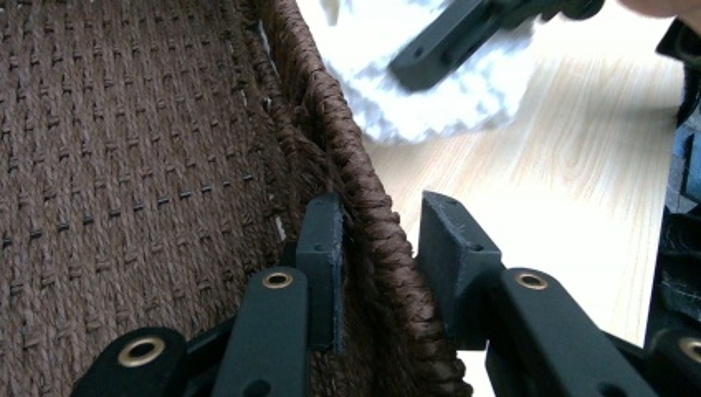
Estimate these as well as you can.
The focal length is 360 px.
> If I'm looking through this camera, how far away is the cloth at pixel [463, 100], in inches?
6.0 in.
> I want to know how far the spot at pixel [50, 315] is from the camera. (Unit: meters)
0.167 m.
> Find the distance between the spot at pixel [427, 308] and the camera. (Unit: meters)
0.081 m.
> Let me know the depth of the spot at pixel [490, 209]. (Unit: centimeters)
23.5 cm.
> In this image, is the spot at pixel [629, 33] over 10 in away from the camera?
Yep.
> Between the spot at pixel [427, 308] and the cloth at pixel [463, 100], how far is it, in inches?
4.0 in.
